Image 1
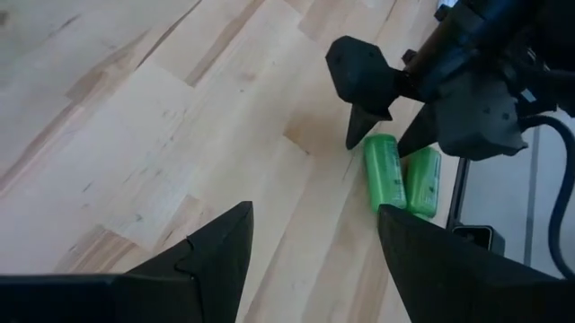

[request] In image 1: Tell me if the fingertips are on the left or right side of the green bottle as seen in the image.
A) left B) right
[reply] A)
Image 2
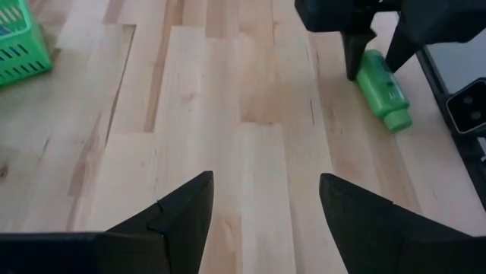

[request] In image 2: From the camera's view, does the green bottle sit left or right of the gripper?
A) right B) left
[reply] A)
